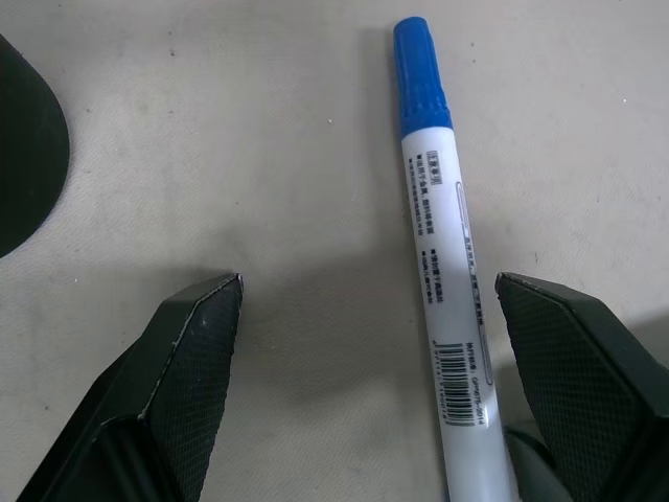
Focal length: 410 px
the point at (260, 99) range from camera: 11.2 cm.
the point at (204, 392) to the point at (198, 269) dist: 3.6 cm.
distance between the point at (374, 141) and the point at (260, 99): 3.3 cm.
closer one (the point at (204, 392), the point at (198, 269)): The point at (204, 392).
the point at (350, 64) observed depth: 11.8 cm.
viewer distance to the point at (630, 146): 12.5 cm.
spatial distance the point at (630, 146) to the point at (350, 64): 9.0 cm.
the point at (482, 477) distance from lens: 9.1 cm.
